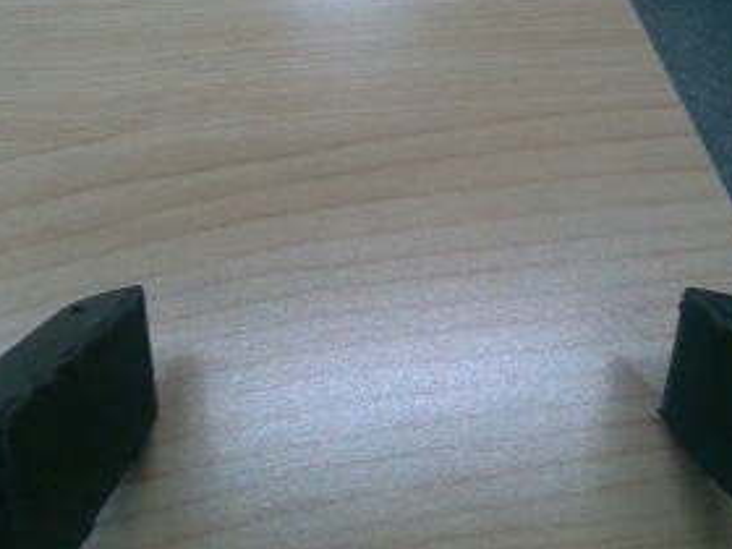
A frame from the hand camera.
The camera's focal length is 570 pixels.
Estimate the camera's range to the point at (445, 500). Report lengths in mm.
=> 106 millimetres
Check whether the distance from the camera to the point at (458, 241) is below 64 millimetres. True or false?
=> false
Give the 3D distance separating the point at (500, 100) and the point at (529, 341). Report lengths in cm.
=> 6.9 centimetres
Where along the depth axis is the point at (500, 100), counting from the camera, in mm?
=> 153 millimetres
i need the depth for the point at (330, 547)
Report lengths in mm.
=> 101 millimetres
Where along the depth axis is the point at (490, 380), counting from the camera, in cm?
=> 11.7 centimetres
